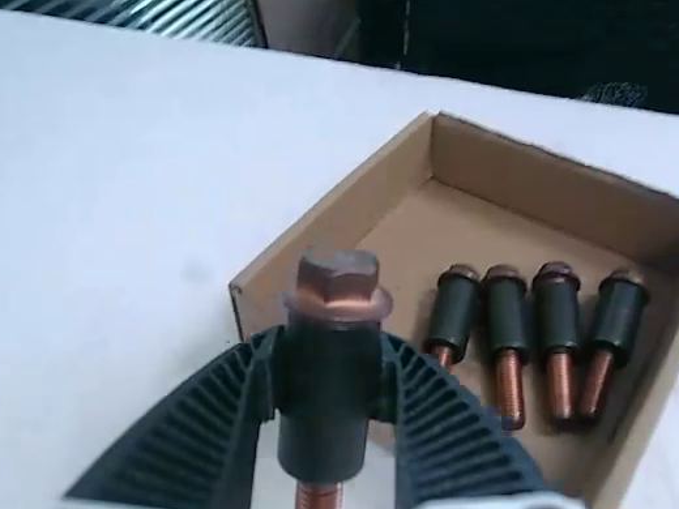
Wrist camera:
Q1. Distance from camera to pixel <146, 247> minus distance to pixel <135, 370>: what is it? Tell me briefly.
A1. Pixel <146, 247> is farther from the camera than pixel <135, 370> by 5.0cm.

Q2. please estimate depth for pixel <214, 230>
Answer in a sentence.
A2. The distance from the camera to pixel <214, 230> comes out to 32.0cm.

Q3. Distance from camera to pixel <299, 179>: does it exceed 18cm?
A3. Yep

Q4. Camera distance of pixel <660, 458>? Tell me briefly.
A4. Pixel <660, 458> sits 22.9cm from the camera.

Q5. What's the camera's distance to pixel <205, 84>? Answer in a sentence.
A5. Relative to the camera, pixel <205, 84> sits at a depth of 41.9cm.

Q6. Tell me the distance between the camera and pixel <144, 257>. Tell me briefly.
A6. The z-distance from the camera to pixel <144, 257> is 30.8cm.

